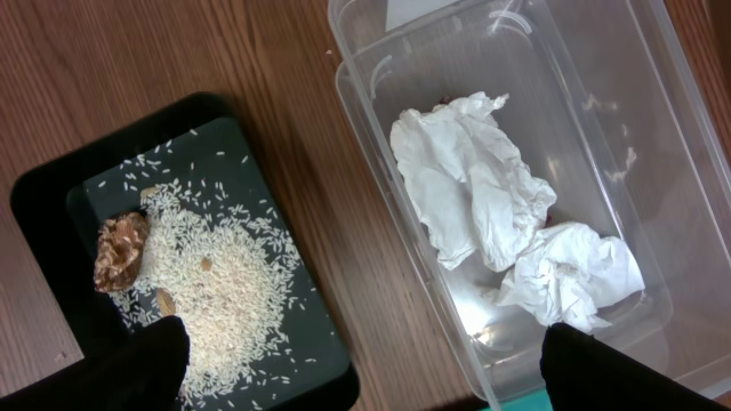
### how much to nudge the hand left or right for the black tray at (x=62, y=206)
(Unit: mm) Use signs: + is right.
-257

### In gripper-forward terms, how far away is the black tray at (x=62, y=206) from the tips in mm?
206

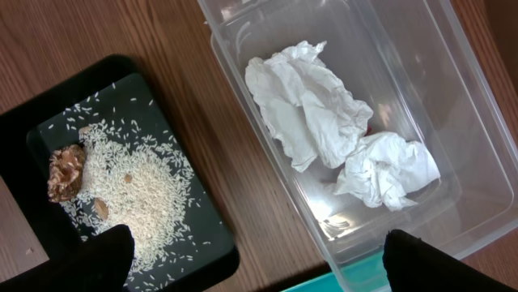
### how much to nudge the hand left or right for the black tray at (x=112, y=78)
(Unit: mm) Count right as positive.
-174

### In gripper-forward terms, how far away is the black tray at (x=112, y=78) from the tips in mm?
239

